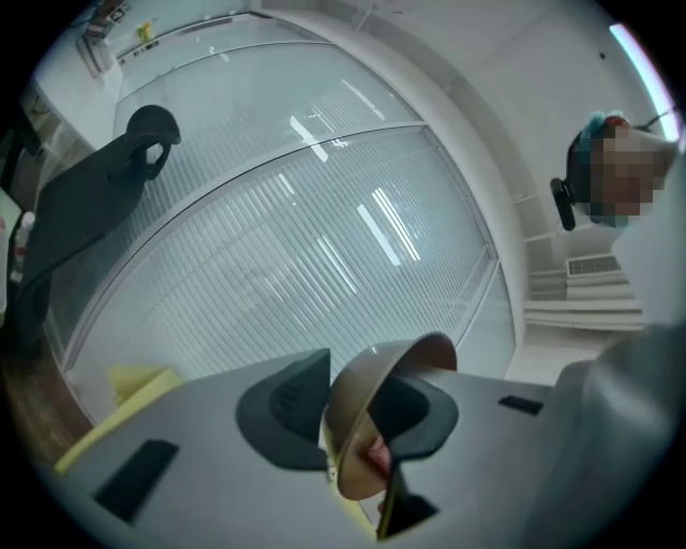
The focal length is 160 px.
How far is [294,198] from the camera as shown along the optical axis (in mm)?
449

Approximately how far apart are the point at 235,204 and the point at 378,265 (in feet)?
1.590

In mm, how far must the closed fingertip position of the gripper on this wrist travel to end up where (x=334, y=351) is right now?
402

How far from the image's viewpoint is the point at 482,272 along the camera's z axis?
0.861 m

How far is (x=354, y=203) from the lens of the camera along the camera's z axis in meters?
0.524

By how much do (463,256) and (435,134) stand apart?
79.3 centimetres

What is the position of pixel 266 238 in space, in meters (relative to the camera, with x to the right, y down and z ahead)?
(-0.213, -0.096, 0.416)

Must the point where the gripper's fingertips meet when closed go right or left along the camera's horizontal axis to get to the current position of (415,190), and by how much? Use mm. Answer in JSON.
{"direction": "right", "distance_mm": 317}

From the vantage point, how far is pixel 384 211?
1.873 ft

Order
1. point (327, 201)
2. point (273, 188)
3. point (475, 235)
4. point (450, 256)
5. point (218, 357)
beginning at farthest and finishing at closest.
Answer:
point (475, 235)
point (450, 256)
point (327, 201)
point (273, 188)
point (218, 357)

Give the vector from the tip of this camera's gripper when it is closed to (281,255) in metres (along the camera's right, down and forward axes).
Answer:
(-0.180, -0.102, 0.320)

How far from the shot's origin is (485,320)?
802 mm

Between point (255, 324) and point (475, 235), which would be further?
point (475, 235)

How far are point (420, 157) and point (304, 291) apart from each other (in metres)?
0.883

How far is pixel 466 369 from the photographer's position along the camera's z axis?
0.703 meters

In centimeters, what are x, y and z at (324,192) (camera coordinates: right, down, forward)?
(-6.2, -26.0, 48.6)

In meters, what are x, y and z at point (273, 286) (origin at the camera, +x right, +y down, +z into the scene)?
(-0.189, 0.037, 0.417)

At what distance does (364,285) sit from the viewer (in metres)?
0.519

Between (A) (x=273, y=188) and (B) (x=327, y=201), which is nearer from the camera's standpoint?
(A) (x=273, y=188)

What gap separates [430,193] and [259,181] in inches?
29.27

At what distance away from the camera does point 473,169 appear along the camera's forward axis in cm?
88.1

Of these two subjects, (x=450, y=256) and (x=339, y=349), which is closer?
(x=339, y=349)

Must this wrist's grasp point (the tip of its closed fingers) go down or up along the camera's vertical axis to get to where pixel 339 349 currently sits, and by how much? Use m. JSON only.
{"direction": "down", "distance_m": 0.181}

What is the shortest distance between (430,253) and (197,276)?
830 mm

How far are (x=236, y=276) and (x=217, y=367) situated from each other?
262mm

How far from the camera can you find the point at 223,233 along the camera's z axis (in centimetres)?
37.3

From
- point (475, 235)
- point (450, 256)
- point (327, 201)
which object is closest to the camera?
point (327, 201)
